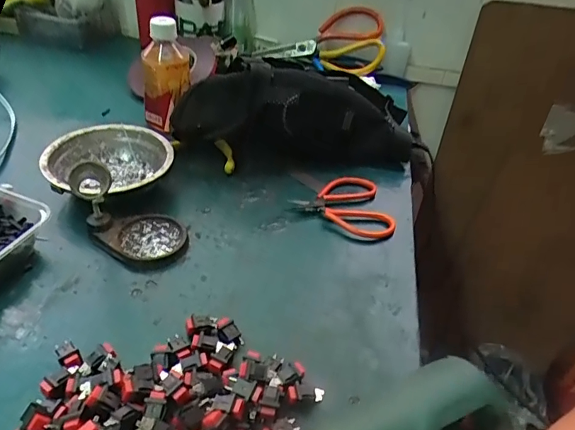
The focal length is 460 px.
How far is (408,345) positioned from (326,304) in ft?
0.242

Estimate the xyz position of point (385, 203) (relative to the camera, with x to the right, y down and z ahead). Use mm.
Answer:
(106, -13, 500)

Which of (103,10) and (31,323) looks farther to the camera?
(103,10)

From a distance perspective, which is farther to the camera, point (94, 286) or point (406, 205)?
point (406, 205)

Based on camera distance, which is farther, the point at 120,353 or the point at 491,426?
the point at 120,353

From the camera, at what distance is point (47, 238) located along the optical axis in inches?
17.09

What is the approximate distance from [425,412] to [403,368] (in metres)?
0.168

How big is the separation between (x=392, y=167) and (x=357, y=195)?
2.87 inches

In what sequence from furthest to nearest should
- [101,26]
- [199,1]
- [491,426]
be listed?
[101,26], [199,1], [491,426]

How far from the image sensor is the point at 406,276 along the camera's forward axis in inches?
16.71

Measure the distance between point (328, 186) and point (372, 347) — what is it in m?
0.202

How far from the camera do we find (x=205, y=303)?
0.385 m

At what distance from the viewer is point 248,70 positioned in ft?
1.614

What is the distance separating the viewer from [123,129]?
20.32 inches

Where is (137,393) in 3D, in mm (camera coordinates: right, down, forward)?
(-96, 114, 295)

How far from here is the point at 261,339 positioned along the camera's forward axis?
0.358m

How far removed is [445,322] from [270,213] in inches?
29.08

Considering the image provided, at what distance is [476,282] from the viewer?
3.209 feet

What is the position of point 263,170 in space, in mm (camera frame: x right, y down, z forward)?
(-28, -52, 537)

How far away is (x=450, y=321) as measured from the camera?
1.059 meters

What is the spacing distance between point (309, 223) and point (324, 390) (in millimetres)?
194

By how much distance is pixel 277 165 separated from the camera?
21.30 inches

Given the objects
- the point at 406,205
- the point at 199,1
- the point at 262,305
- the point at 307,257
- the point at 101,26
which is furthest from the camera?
the point at 101,26
